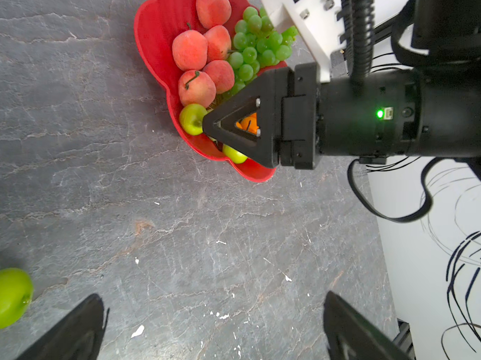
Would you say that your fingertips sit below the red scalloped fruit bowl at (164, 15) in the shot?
yes
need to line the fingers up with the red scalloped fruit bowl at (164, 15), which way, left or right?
left
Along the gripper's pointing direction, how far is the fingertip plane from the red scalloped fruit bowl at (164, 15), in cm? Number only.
23.4
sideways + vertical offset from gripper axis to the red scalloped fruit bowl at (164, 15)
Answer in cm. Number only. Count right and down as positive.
[-5.3, -11.0]
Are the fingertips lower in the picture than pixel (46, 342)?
no
